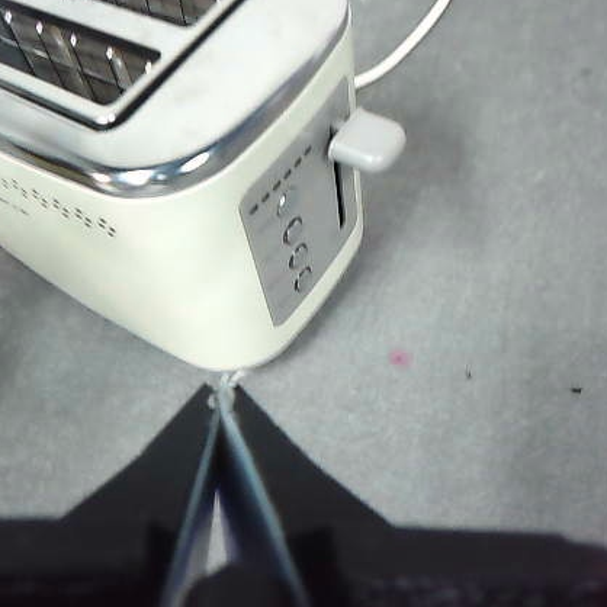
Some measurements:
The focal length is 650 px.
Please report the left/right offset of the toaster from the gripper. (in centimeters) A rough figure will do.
4 cm to the left to line up with the toaster.
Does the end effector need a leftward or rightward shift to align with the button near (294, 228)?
For the button near (294, 228), it's right.
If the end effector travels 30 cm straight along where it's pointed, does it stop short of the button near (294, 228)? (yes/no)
No
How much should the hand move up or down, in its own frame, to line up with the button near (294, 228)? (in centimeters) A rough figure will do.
For the arm to point straight at the button near (294, 228), its up/down shift in the gripper frame is 2 cm down.
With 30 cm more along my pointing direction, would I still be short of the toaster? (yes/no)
No
